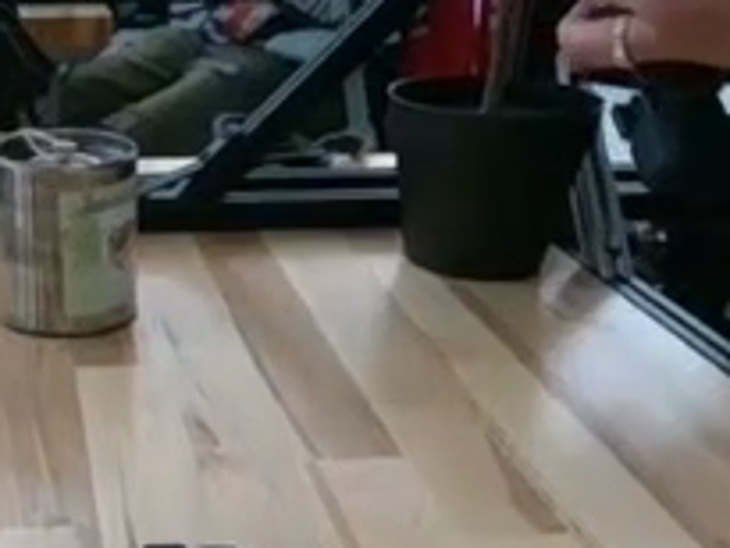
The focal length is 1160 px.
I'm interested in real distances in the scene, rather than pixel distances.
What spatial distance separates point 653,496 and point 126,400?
224mm

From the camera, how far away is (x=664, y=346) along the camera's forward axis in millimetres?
628

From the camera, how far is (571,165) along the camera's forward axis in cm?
69.3

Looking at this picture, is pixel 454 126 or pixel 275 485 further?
pixel 454 126

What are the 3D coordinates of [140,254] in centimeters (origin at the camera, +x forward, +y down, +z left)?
(70.6, -1.3, 13.8)

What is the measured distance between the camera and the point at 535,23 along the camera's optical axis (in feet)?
2.33

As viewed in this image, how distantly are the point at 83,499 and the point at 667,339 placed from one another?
0.33m

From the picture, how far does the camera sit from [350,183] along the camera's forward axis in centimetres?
79.4

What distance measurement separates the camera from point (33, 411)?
50.2cm

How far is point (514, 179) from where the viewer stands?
2.223 feet

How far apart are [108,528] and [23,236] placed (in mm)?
208

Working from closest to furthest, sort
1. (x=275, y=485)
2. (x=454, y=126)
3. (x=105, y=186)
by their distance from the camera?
1. (x=275, y=485)
2. (x=105, y=186)
3. (x=454, y=126)

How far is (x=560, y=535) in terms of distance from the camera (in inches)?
17.52

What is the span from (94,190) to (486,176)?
0.22 metres

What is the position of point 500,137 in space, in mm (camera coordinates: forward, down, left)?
(667, -72, -68)

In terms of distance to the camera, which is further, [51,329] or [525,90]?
[525,90]

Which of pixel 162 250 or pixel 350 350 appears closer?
pixel 350 350

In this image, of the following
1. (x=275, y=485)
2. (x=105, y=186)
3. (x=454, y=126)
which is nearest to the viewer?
(x=275, y=485)

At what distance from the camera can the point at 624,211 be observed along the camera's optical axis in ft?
2.47

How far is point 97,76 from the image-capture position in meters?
1.58

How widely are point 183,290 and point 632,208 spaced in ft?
0.92

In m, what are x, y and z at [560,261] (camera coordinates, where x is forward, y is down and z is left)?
(0.745, -0.005, -0.112)

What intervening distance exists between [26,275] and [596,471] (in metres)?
0.29
